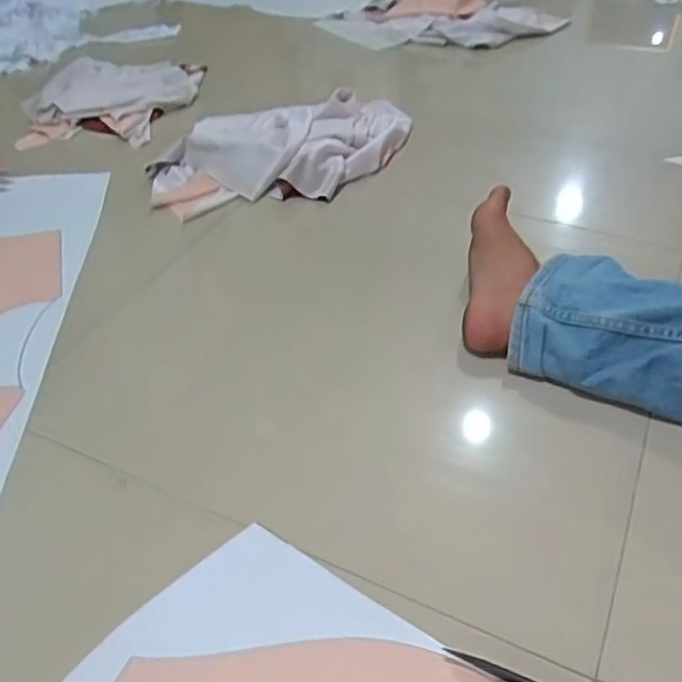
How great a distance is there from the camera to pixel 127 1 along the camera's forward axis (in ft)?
6.618

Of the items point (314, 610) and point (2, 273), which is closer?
point (314, 610)

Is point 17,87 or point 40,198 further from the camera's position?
point 17,87

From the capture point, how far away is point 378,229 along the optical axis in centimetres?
101.2

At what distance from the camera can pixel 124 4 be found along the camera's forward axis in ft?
6.596

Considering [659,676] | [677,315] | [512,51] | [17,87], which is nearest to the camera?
[659,676]

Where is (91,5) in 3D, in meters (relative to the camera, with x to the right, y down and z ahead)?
(-0.750, -1.008, 2.014)

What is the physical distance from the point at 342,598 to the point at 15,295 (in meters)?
0.587

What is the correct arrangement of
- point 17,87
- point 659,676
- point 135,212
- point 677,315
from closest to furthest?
1. point 659,676
2. point 677,315
3. point 135,212
4. point 17,87

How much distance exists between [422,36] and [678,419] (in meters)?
1.219

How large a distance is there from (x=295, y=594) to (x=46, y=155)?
995 mm

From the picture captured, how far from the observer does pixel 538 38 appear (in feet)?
5.305

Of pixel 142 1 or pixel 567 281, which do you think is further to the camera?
pixel 142 1

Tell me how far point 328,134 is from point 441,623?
77.0cm

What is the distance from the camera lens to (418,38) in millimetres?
1565

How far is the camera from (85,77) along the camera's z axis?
51.53 inches

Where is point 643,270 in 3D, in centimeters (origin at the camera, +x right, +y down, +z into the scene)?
(42.4, -9.9, 93.8)

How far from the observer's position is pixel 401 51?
63.98 inches

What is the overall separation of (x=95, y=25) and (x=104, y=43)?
0.353 meters

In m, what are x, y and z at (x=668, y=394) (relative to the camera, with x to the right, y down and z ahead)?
(0.309, 0.050, 0.631)

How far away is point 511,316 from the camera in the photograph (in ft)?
2.352

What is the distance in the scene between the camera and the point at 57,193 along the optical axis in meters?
1.040

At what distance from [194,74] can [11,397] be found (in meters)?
0.934
